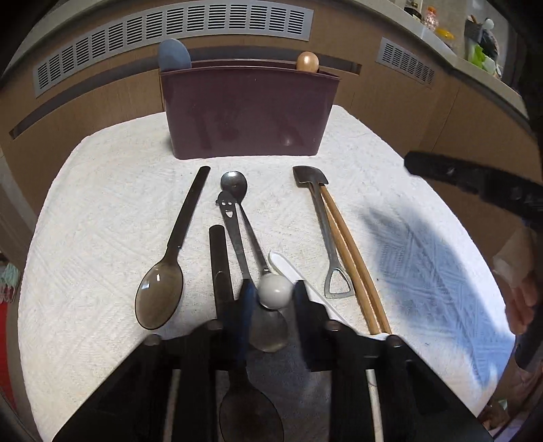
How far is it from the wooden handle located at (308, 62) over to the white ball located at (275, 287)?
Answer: 0.262 metres
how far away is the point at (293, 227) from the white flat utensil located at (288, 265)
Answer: 0.036 metres
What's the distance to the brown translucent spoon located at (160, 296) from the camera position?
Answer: 0.114 metres
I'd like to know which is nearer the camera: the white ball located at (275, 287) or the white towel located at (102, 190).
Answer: the white ball
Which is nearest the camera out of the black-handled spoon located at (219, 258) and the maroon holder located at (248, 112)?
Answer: the black-handled spoon
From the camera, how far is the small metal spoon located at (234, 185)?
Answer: 0.189 metres
